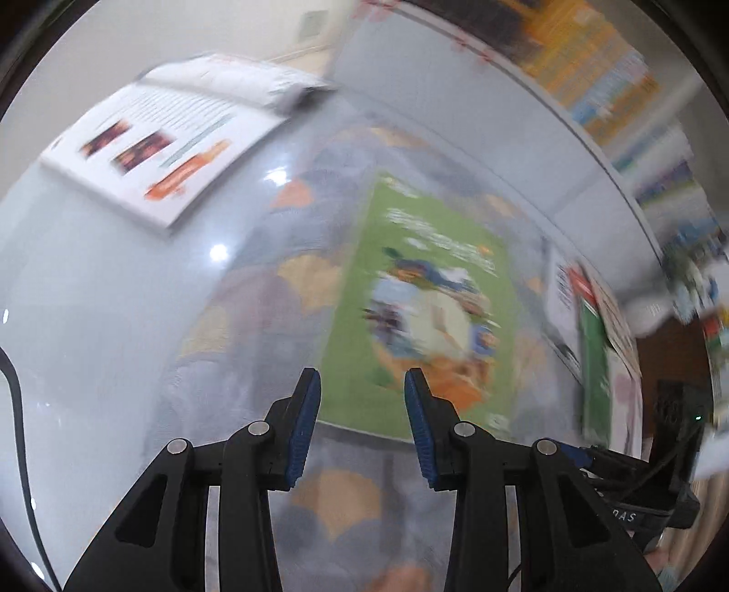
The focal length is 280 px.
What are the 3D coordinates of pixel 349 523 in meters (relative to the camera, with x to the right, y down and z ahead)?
(-0.008, 0.135, 0.133)

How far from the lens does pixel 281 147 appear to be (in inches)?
9.55

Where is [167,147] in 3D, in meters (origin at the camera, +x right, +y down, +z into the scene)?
(-0.182, -0.147, 0.185)

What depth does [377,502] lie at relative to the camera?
0.476 ft

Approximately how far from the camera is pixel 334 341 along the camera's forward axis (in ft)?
0.564

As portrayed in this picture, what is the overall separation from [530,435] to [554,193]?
0.433 meters

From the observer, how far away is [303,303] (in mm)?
183

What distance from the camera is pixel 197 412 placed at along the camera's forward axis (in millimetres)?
132

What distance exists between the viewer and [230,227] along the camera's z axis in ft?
0.614

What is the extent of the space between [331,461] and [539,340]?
255mm

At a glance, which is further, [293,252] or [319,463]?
[293,252]

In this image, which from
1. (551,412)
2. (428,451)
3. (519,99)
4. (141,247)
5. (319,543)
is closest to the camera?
(428,451)

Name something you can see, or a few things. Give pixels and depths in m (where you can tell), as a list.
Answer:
- green book [424, 296]
- patterned bench [255, 296]: 0.173 m
- white book [151, 146]: 0.178 m

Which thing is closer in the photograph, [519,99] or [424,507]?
[424,507]

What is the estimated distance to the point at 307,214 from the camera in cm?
21.6

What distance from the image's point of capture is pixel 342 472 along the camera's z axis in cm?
14.7

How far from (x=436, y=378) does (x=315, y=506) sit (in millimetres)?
117

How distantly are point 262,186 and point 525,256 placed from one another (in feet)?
1.086
